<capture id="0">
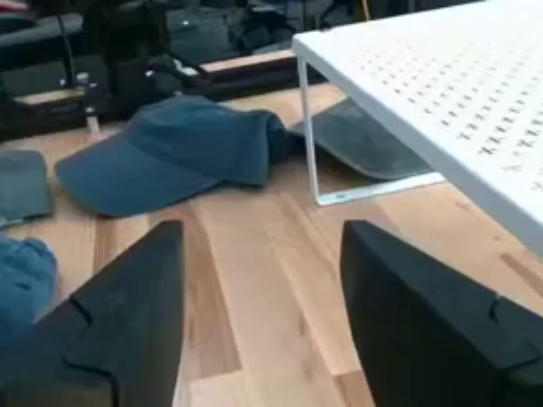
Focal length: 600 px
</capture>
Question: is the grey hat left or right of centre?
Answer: right

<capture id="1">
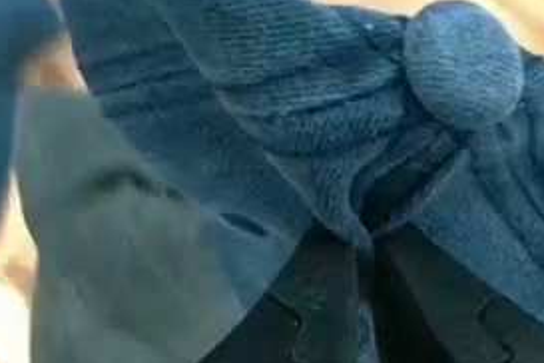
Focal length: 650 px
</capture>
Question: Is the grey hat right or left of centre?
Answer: left

